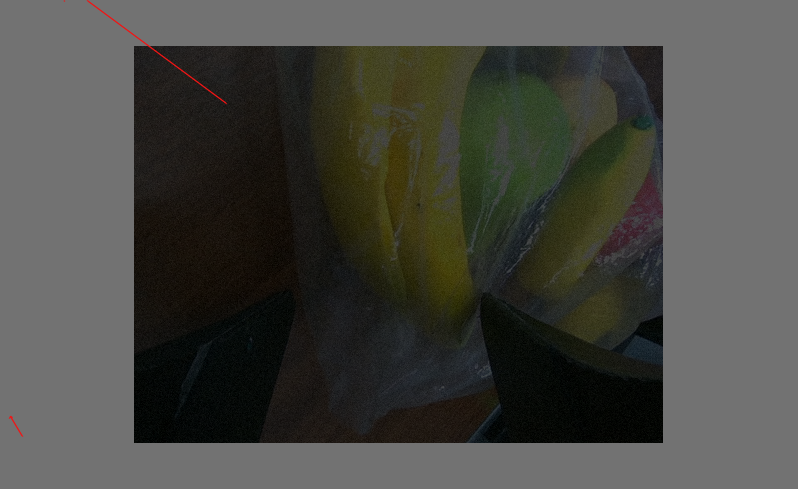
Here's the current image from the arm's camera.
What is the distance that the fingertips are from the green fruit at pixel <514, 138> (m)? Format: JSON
{"answer_m": 0.090}
